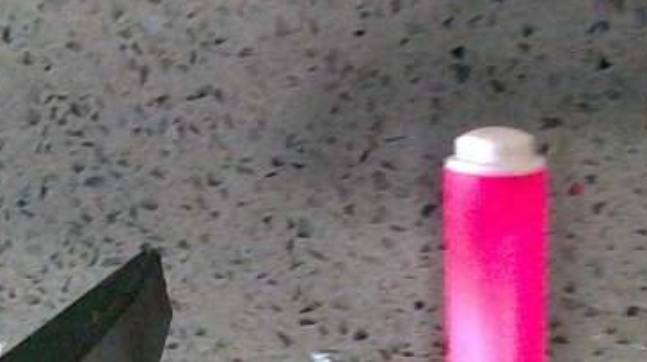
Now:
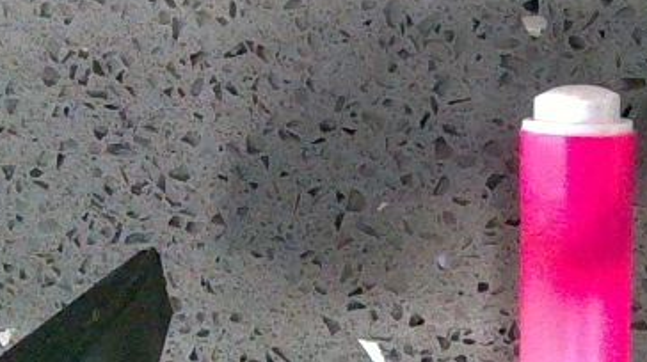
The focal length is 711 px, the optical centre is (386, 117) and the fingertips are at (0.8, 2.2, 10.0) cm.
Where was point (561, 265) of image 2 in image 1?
[480, 288]
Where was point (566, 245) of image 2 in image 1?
[484, 271]
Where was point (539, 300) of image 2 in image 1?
[462, 319]
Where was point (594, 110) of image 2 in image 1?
[505, 152]
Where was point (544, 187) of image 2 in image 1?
[464, 220]
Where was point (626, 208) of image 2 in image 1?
[538, 237]
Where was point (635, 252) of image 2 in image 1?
[551, 275]
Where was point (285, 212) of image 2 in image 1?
[242, 238]
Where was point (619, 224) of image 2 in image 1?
[531, 252]
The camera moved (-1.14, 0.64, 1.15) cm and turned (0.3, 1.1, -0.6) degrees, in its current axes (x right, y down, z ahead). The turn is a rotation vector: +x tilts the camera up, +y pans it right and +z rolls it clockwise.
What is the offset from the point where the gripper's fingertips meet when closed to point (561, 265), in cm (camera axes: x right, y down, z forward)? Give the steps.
Match in image 1: (480, 288)
Lens distortion: small
Without the rotation = (480, 288) rotated by (-0.3, -1.1, 0.6) degrees = (464, 292)
Disparity in x = 464 - 561 = -97 px
Pixels from centre = 464 - 386 = 78 px
Depth = (focal length * move right - pixels from centre * move ahead) / disparity = (711 * (-1.14) - 78 * 1.15) / (-97) = (-810.54 - 89.7) / (-97) = -900.24 / (-97) = 9.3 cm
Right of the camera = (x - centre x) * depth / focal length = (561 - 386) * 9.3 / 711 = 2.3 cm
Down from the camera = (y - centre y) * depth / focal length = (265 - 117) * 9.3 / 711 = 1.9 cm
Offset = (right, down, depth) - fingertips = (2.3, 1.9, 9.3) - (0.8, 2.2, 10.0) = (1.5, -0.3, -0.7) cm
Between the fingers? yes
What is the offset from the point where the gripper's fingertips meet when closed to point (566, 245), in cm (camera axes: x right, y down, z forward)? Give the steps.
Match in image 1: (484, 271)
Lens distortion: small
Without the rotation = (484, 271) rotated by (-0.3, -1.1, 0.6) degrees = (469, 275)
Disparity in x = 469 - 566 = -97 px
Pixels from centre = 469 - 386 = 83 px
Depth = (focal length * move right - pixels from centre * move ahead) / disparity = (711 * (-1.14) - 83 * 1.15) / (-97) = (-810.54 - 95.45) / (-97) = -905.99 / (-97) = 9.3 cm
Right of the camera = (x - centre x) * depth / focal length = (566 - 386) * 9.3 / 711 = 2.4 cm
Down from the camera = (y - centre y) * depth / focal length = (245 - 117) * 9.3 / 711 = 1.7 cm
Offset = (right, down, depth) - fingertips = (2.4, 1.7, 9.3) - (0.8, 2.2, 10.0) = (1.6, -0.5, -0.7) cm
Between the fingers? yes
